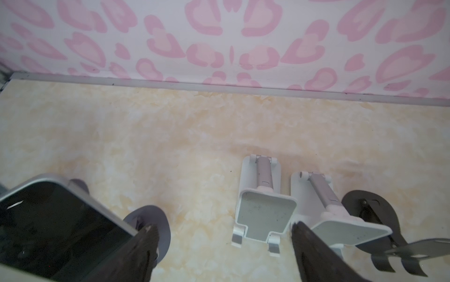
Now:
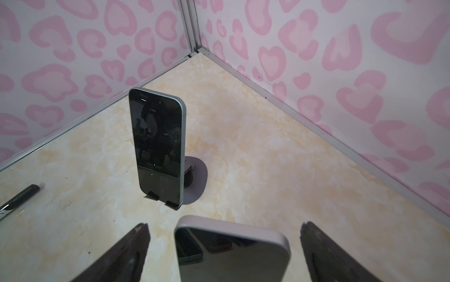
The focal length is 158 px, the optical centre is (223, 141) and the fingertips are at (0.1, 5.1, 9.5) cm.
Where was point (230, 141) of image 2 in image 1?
[94, 143]
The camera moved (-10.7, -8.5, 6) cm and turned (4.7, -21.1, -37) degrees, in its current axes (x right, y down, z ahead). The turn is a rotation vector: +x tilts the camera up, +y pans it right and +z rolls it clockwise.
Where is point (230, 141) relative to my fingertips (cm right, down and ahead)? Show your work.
Match in image 1: (94, 143)
Lens distortion: small
Corrected for the turn = (94, 143) rotated by (-4.7, 21.1, 37) degrees = (184, 106)
Parallax in x = 184 - 230 = -46 px
Pixels from centre = 184 - 223 = -39 px
Depth = (focal length · move right - pixels from centre · move ahead) / parallax = (158 · (-10.7) - (-39) · 6) / (-46) = (-1690.6 - (-234)) / (-46) = -1456.6 / (-46) = 31.7 cm
Right of the camera = (x - centre x) · depth / focal length = (230 - 223) · 31.7 / 158 = 1.4 cm
Down from the camera = (y - centre y) · depth / focal length = (141 - 141) · 31.7 / 158 = 0.0 cm
From the fingertips = (right, down, depth) - fingertips = (1.4, 0.0, 31.7) - (0.1, 5.1, 9.5) = (1.3, -5.1, 22.2) cm
Between the fingers? no
